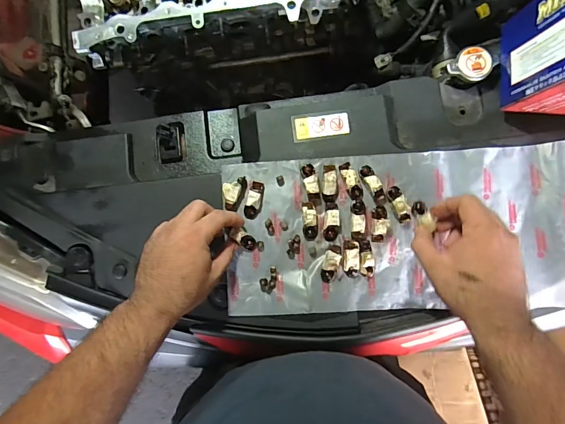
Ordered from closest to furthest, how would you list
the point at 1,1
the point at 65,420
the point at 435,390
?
the point at 65,420
the point at 1,1
the point at 435,390

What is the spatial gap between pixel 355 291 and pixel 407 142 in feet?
0.64

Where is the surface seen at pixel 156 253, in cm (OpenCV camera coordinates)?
(-12.4, 4.1, 36.3)

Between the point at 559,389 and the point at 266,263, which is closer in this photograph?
the point at 559,389

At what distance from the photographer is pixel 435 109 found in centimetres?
47.3

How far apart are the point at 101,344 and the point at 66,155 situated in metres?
0.28

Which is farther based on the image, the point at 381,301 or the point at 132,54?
the point at 132,54

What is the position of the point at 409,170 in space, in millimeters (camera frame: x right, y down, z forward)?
(151, -49, 447)

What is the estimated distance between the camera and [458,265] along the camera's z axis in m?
0.34

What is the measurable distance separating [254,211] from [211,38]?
0.43m

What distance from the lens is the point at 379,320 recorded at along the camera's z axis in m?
0.45

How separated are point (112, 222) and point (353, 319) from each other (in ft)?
1.04

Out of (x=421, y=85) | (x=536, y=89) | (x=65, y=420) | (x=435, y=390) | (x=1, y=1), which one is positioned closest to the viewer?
(x=65, y=420)

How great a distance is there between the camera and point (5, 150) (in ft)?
1.65

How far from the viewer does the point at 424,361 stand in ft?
3.38

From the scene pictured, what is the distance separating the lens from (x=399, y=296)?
44.4 cm

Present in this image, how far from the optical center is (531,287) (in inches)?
17.11

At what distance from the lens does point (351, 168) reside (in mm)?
438

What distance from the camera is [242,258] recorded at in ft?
1.48

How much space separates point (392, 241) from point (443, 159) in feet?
0.37

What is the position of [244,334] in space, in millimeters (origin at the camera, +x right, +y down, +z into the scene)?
(-46, 148, 446)

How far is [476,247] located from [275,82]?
67.8cm
